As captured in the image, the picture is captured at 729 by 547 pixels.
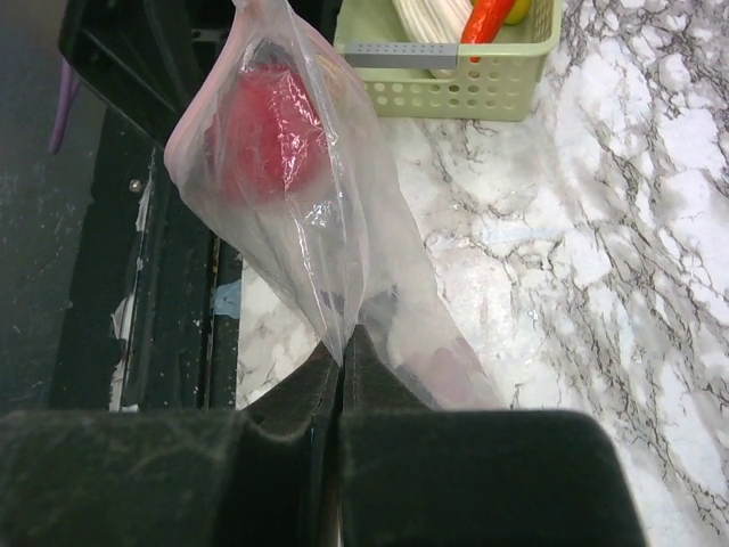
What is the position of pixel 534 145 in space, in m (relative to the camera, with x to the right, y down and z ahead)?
(0.135, -0.105, 0.359)

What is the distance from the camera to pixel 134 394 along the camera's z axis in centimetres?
33.6

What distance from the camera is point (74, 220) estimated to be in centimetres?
40.7

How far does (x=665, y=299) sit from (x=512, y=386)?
120 mm

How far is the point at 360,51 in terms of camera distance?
319 mm

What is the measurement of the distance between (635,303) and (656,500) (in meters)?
0.121

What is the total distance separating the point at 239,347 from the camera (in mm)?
336

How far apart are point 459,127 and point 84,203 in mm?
348

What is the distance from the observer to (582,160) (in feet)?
1.138

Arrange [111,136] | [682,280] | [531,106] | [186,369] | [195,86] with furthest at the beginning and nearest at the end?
[111,136] → [531,106] → [186,369] → [682,280] → [195,86]

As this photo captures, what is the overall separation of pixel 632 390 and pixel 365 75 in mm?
294

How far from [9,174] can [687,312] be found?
23.78 inches

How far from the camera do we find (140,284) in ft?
1.216

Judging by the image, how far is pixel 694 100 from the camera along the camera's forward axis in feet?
1.150

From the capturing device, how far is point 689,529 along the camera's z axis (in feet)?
0.819

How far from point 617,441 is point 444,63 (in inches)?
10.64

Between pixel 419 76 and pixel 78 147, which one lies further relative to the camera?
pixel 78 147

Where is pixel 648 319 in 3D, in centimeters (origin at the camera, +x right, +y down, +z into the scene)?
(18.7, 2.9, 29.5)

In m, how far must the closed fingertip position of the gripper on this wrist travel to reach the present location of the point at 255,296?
0.215

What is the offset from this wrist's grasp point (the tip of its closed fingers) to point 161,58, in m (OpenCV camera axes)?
(-0.081, -0.112, 0.038)

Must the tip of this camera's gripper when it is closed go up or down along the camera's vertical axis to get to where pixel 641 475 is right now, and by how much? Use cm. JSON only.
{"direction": "down", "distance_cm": 9.9}

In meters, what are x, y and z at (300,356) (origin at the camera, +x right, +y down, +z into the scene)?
(-0.049, 0.058, 0.325)

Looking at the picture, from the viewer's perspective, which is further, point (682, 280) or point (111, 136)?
point (111, 136)

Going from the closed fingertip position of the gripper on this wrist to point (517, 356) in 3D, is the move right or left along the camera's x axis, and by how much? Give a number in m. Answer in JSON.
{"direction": "right", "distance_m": 0.107}

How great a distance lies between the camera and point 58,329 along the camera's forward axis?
0.365 m

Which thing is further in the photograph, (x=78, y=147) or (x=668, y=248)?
(x=78, y=147)

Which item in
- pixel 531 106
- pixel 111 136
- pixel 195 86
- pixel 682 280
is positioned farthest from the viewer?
pixel 111 136
